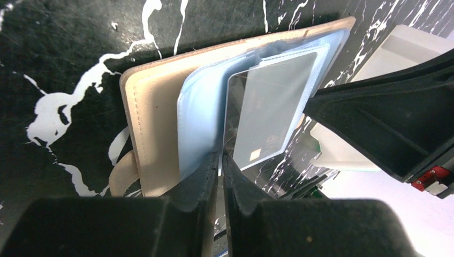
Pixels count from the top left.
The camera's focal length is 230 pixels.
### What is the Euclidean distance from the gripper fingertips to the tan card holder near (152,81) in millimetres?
77 mm

